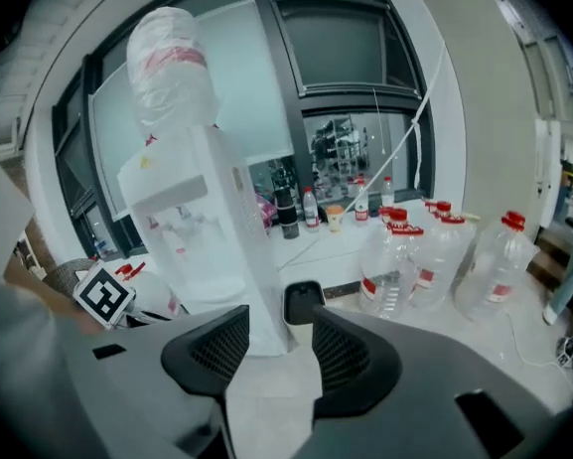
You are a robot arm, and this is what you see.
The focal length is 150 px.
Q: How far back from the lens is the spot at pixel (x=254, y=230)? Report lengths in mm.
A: Around 461 millimeters
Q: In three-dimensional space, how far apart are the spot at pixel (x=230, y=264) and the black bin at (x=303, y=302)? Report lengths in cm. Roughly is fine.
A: Around 45 centimeters
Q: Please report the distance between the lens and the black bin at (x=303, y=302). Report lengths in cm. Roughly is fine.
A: Around 67 centimeters
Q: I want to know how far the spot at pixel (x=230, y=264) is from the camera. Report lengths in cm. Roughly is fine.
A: Around 38 centimeters
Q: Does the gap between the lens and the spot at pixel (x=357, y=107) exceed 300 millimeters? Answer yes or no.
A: Yes
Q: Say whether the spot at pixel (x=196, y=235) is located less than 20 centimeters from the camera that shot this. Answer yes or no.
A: No
